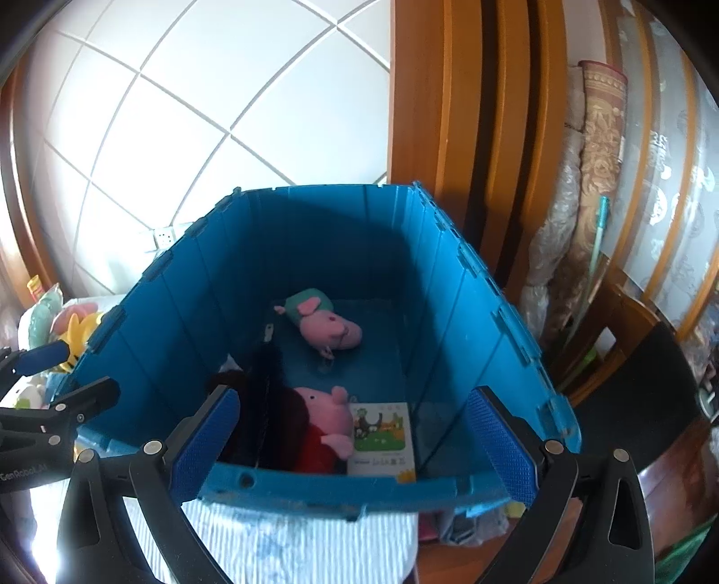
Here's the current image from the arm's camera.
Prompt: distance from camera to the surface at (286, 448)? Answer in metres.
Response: 0.305 metres.

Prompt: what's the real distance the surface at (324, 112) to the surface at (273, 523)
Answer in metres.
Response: 0.843 metres.

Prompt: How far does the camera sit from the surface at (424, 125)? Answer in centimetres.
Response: 52.7 centimetres.

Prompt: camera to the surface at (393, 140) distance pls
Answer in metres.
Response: 0.550 metres.

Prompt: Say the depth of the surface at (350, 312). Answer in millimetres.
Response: 649 millimetres.

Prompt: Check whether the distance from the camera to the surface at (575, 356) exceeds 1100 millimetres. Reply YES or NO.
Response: NO.

